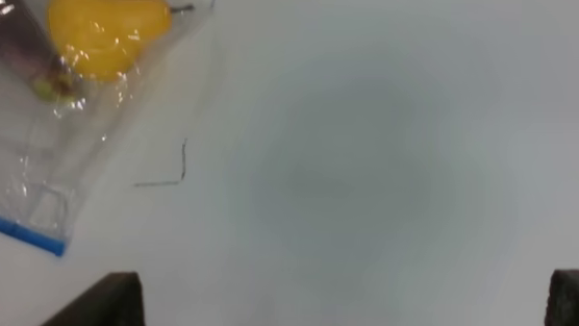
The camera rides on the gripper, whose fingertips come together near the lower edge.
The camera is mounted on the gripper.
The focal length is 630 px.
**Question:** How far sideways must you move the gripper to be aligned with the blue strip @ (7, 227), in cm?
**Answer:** Around 20.8 centimetres to the left.

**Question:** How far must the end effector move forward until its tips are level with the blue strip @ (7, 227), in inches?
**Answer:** Approx. 11.4 inches.

